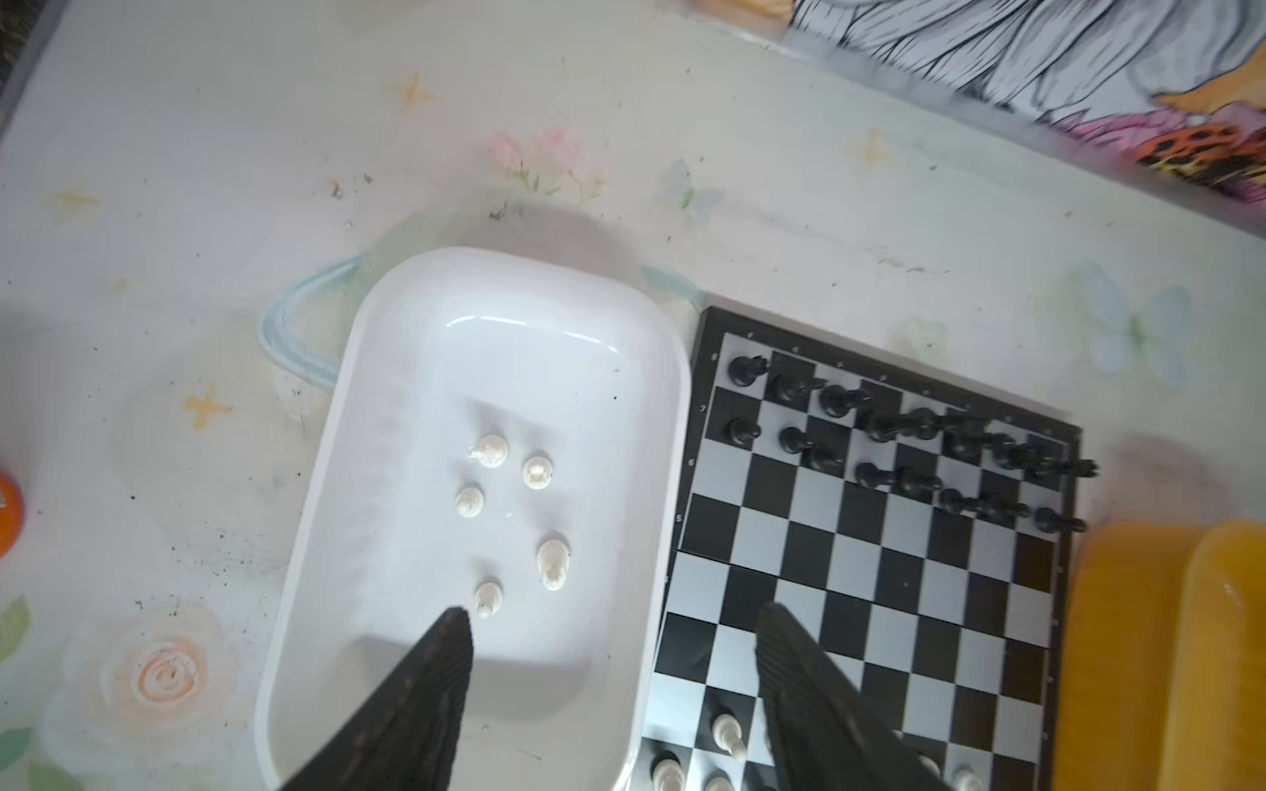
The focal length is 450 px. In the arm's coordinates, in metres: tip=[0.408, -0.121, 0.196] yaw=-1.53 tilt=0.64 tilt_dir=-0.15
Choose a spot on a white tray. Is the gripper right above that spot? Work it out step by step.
White tray: at (525, 350)
Where the gripper would land: (572, 523)
Error right in the picture ≈ -0.030 m
Error up in the picture ≈ 0.098 m
Picture right, in the arm's axes = (cos(yaw), sin(yaw)) = (cos(-1.53), sin(-1.53)) = (0.041, -0.999)
Picture up, in the arm's axes = (-sin(yaw), cos(yaw)) = (0.999, 0.041)
Move = error right × picture right + error up × picture up = -0.030 × (0.041, -0.999) + 0.098 × (0.999, 0.041) = (0.097, 0.034) m
Goal = tip + move = (0.408, -0.121) + (0.097, 0.034) = (0.505, -0.087) m
Distance to move = √(0.097² + 0.034²) = 0.103 m
Lined up (within 0.02 m)? 0.103 ≥ 0.02, so no
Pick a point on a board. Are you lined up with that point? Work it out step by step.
Board: at (925, 594)
Where the gripper would land: (572, 523)
Error right in the picture ≈ 0.223 m
Error up in the picture ≈ -0.045 m
Picture right, in the arm's axes = (cos(yaw), sin(yaw)) = (cos(-1.53), sin(-1.53)) = (0.041, -0.999)
Picture up, in the arm's axes = (-sin(yaw), cos(yaw)) = (0.999, 0.041)
Move = error right × picture right + error up × picture up = 0.223 × (0.041, -0.999) + (-0.045) × (0.999, 0.041) = (-0.036, -0.225) m
Goal = tip + move = (0.408, -0.121) + (-0.036, -0.225) = (0.372, -0.346) m
Distance to move = √((-0.036)² + (-0.225)²) = 0.228 m
Lined up (within 0.02 m)? 0.228 ≥ 0.02, so no
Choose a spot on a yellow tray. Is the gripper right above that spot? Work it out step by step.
Yellow tray: at (1141, 621)
Where the gripper would land: (572, 523)
Error right in the picture ≈ 0.341 m
Error up in the picture ≈ -0.057 m
Picture right, in the arm's axes = (cos(yaw), sin(yaw)) = (cos(-1.53), sin(-1.53)) = (0.041, -0.999)
Picture up, in the arm's axes = (-sin(yaw), cos(yaw)) = (0.999, 0.041)
Move = error right × picture right + error up × picture up = 0.341 × (0.041, -0.999) + (-0.057) × (0.999, 0.041) = (-0.043, -0.343) m
Goal = tip + move = (0.408, -0.121) + (-0.043, -0.343) = (0.365, -0.464) m
Distance to move = √((-0.043)² + (-0.343)²) = 0.346 m
Lined up (within 0.02 m)? 0.346 ≥ 0.02, so no
